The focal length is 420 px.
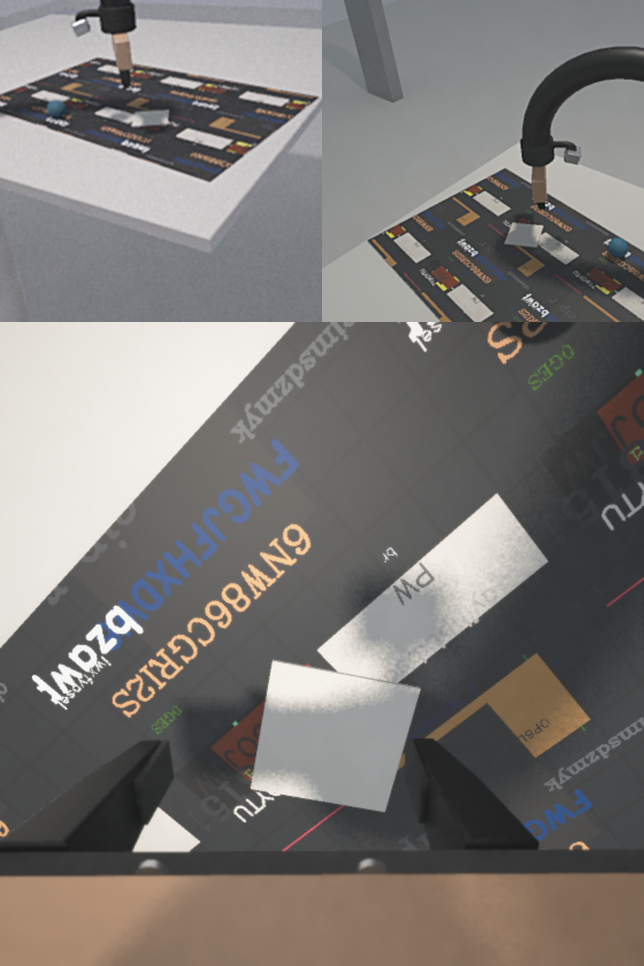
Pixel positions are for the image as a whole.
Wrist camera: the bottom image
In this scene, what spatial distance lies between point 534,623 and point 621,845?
0.139 m

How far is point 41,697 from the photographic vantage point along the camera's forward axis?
0.676 feet

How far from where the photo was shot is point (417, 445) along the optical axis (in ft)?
0.562

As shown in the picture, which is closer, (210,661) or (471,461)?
(471,461)

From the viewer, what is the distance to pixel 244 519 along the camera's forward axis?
18.0 cm

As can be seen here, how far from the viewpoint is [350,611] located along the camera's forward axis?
0.192 meters

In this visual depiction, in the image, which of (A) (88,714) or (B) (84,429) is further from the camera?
(A) (88,714)

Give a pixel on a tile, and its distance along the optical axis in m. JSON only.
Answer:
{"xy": [332, 735], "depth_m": 0.208}

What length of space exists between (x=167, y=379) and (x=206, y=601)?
0.089m

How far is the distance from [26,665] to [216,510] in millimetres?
118

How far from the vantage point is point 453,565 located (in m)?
0.185

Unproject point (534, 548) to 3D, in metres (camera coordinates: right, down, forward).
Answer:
(0.092, -0.042, 0.183)

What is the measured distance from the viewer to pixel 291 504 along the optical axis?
17.8 cm

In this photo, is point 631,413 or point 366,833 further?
point 366,833

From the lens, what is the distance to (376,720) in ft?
0.675

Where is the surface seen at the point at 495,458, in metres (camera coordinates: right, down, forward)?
(0.071, -0.075, 0.173)

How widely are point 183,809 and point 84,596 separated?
11.9cm

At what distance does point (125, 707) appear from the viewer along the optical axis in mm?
207
